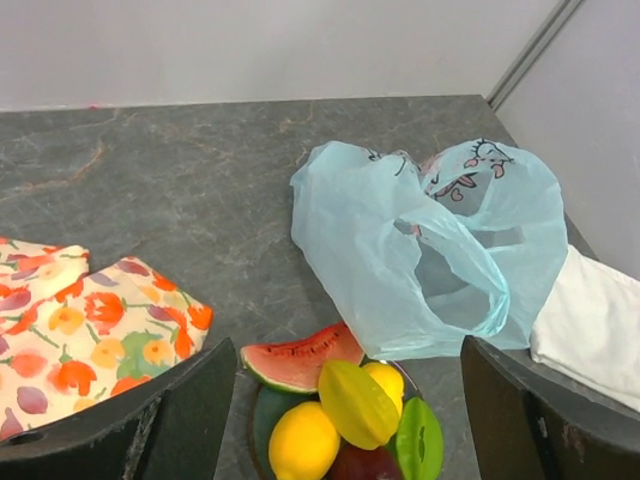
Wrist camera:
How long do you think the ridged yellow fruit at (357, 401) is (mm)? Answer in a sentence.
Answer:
From one end to the other, the ridged yellow fruit at (357, 401) is roughly 95 mm.
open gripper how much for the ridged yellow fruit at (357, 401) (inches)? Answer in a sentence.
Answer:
Edge to edge, the ridged yellow fruit at (357, 401) spans 2.3 in.
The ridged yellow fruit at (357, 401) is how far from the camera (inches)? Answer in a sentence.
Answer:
From the lens, the ridged yellow fruit at (357, 401) is about 17.6 in away.
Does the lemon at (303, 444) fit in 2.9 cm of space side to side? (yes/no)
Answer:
No
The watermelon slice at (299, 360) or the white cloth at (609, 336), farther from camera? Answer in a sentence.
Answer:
Comparing the watermelon slice at (299, 360) with the white cloth at (609, 336), the object at greater depth is the white cloth.
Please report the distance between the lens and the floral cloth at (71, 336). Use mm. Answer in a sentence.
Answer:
From the lens, the floral cloth at (71, 336) is about 443 mm away.
